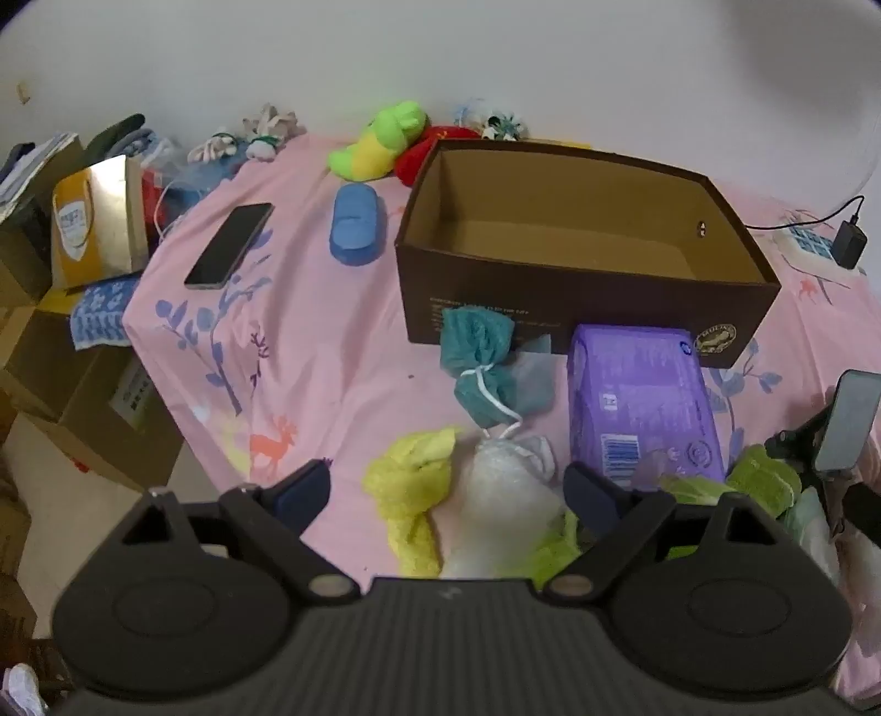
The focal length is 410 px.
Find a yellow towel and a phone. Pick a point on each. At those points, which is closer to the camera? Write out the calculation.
Yellow towel: pixel (411, 495), depth: about 24.9 cm
Phone: pixel (228, 244), depth: about 49.5 cm
Depths: 24.9 < 49.5
Answer: yellow towel
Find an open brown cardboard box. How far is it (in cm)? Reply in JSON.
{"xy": [578, 286], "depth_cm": 27.8}
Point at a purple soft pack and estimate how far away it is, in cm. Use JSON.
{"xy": [638, 407], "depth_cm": 25.7}
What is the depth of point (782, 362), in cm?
35.0
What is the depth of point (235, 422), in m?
0.468
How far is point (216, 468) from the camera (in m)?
0.554
